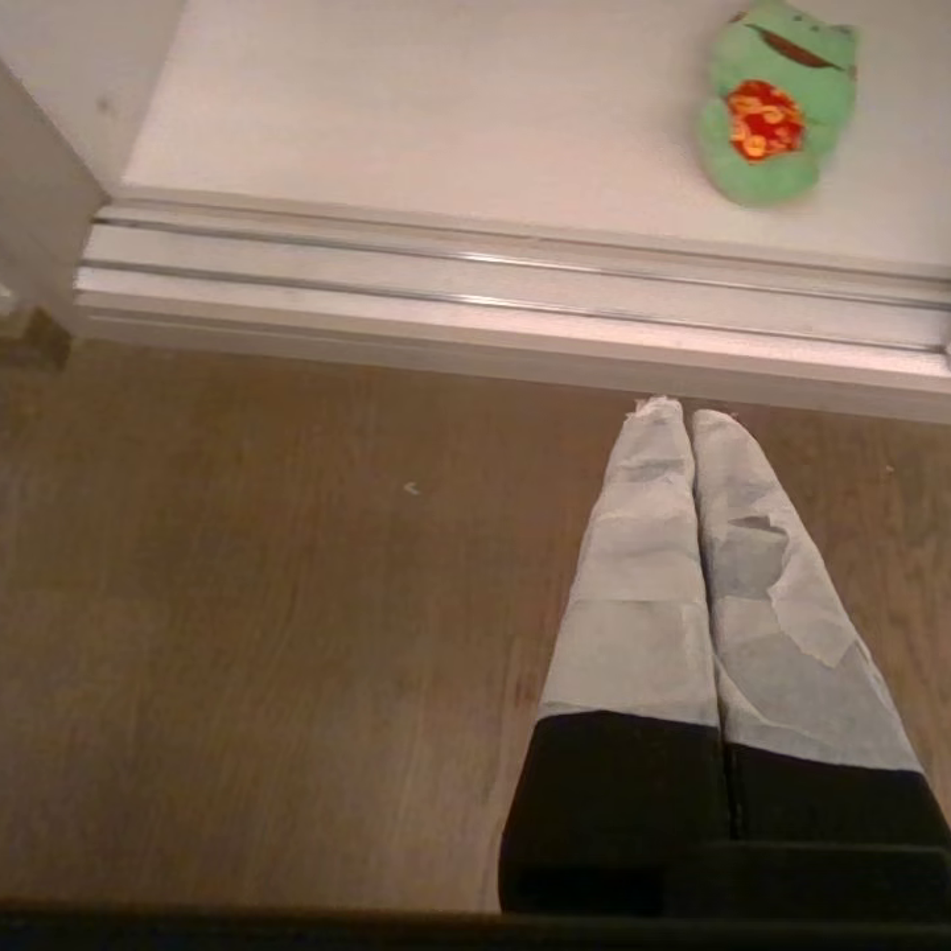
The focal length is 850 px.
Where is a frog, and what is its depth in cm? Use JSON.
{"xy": [779, 70], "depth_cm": 66.0}
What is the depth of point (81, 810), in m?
0.606
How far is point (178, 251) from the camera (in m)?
0.682
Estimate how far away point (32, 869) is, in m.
0.592
